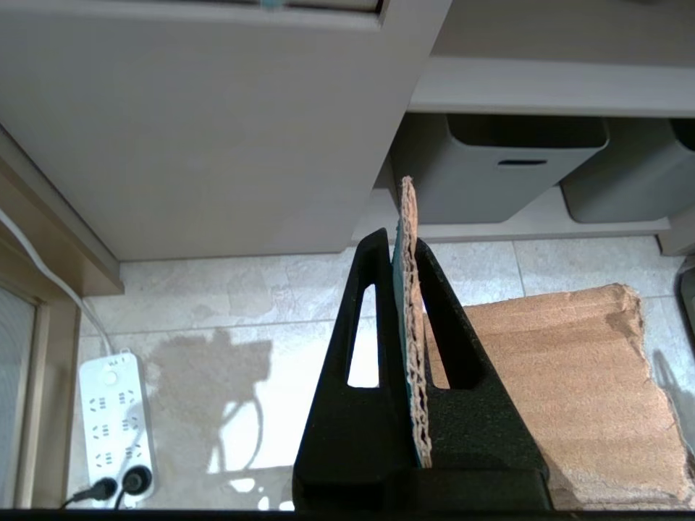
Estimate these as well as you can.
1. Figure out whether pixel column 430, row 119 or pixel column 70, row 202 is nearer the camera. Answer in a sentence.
Of the two, pixel column 70, row 202 and pixel column 430, row 119, the one nearest the camera is pixel column 70, row 202.
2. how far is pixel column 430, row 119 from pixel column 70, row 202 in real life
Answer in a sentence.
Going straight from pixel column 70, row 202 to pixel column 430, row 119 covers 0.514 m.
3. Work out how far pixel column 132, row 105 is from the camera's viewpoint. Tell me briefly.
The depth of pixel column 132, row 105 is 0.452 m.
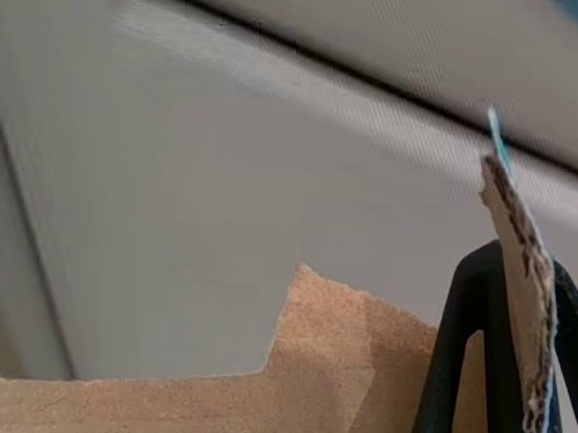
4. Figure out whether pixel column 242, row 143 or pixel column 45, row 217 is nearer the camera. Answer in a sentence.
Of the two, pixel column 45, row 217 and pixel column 242, row 143, the one nearest the camera is pixel column 242, row 143.
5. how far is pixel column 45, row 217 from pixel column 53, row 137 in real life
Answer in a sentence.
Going straight from pixel column 53, row 137 to pixel column 45, row 217 covers 0.051 m.
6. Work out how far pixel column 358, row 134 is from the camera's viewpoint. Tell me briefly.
The depth of pixel column 358, row 134 is 0.224 m.
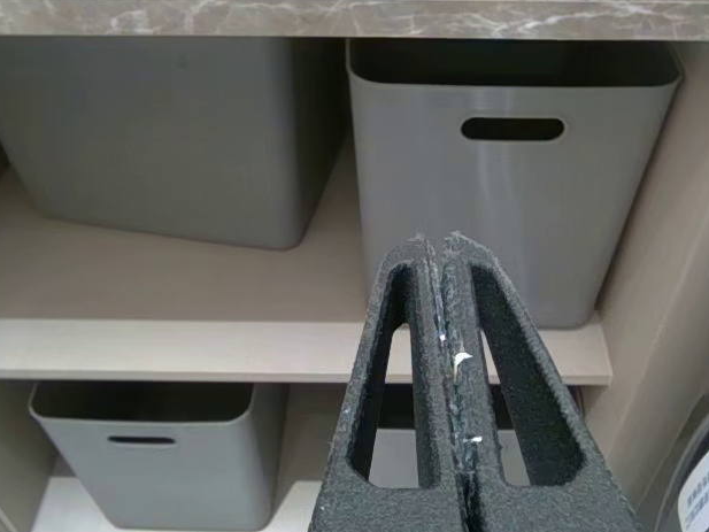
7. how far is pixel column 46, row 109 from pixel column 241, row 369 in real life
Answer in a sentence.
Going straight from pixel column 241, row 369 to pixel column 46, row 109 covers 0.327 m.
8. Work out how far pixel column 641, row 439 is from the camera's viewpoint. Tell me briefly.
The depth of pixel column 641, row 439 is 0.720 m.
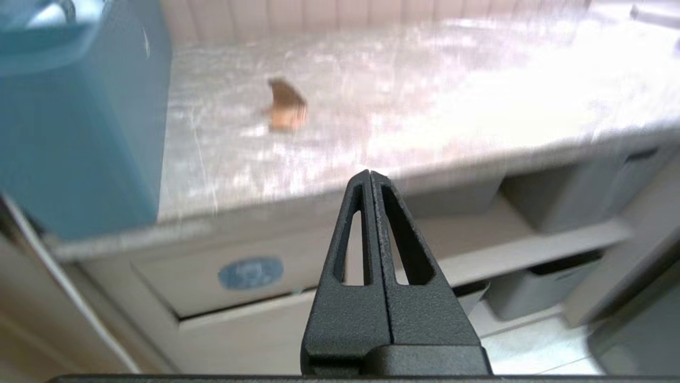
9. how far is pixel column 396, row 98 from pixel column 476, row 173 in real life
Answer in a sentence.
Going straight from pixel column 476, row 173 to pixel column 396, row 98 covers 0.179 m.
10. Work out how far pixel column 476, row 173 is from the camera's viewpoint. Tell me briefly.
The depth of pixel column 476, row 173 is 0.459 m.
